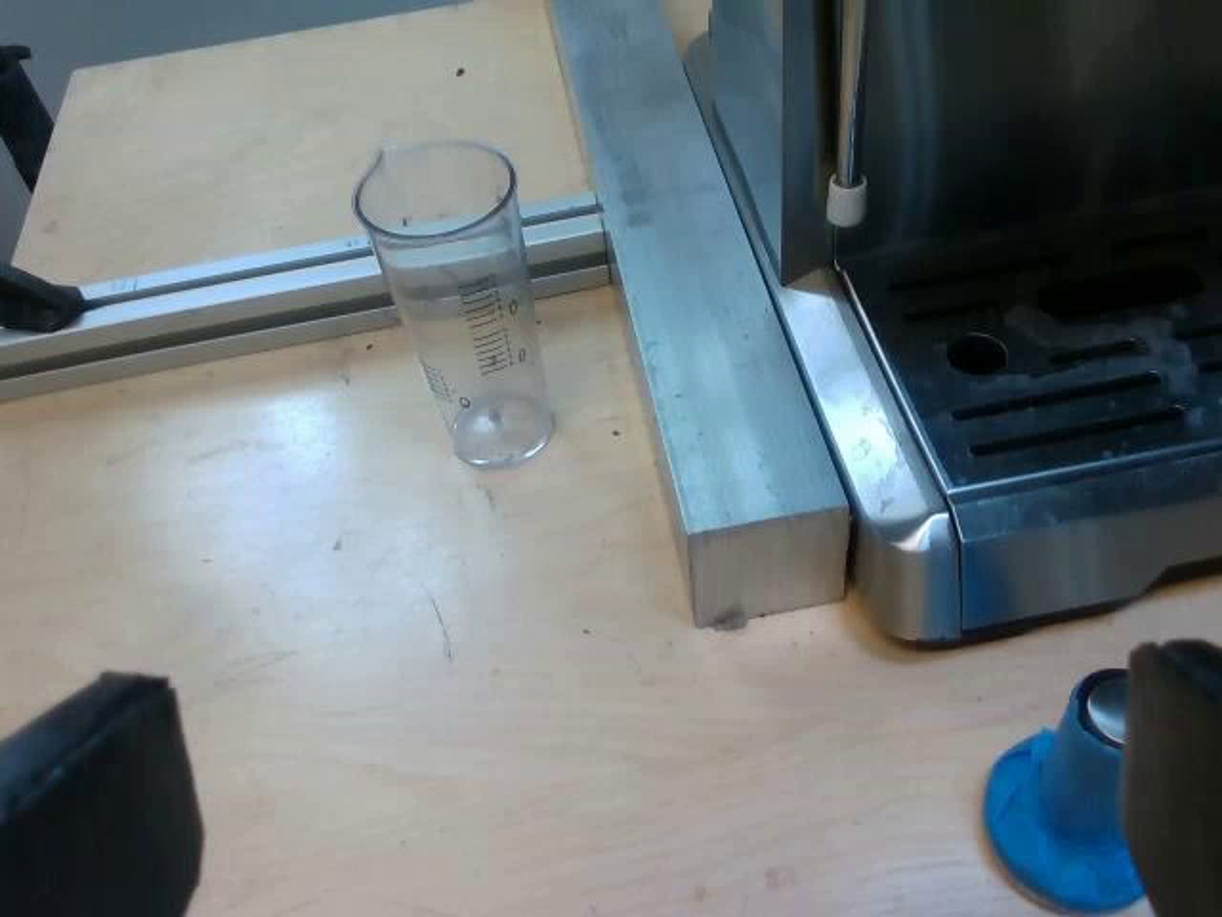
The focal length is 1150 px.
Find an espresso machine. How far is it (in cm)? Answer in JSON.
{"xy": [1070, 402], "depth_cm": 36.2}
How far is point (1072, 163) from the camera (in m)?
0.40
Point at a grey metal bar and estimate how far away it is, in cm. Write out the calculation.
Location: (716, 383)
Endpoints: (627, 316), (765, 284)
Size in pixels = √((765 − 627)² + (316 − 284)²) = 142 px
True size ≈ 5.2 cm
Distance = focal length × true size / size in pixels = 1150 × 5.2 / 142 = 42.1 cm
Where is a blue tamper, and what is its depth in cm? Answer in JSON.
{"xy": [1060, 826], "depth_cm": 30.9}
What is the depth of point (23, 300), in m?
0.47
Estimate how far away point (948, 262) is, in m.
0.41
